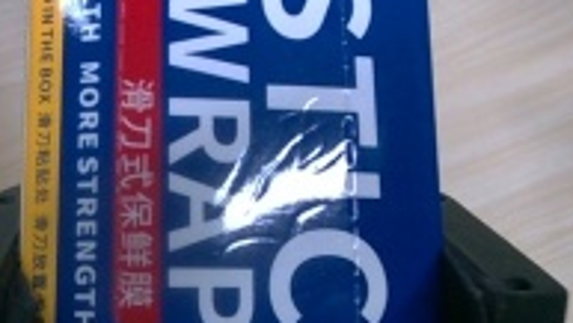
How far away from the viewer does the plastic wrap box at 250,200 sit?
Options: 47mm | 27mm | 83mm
83mm

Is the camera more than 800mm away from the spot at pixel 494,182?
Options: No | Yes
No

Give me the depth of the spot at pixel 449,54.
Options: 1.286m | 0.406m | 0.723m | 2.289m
0.406m

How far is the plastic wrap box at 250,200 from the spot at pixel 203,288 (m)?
0.013m

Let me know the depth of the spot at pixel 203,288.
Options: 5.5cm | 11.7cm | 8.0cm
8.0cm

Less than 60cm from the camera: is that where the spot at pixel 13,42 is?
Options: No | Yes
Yes

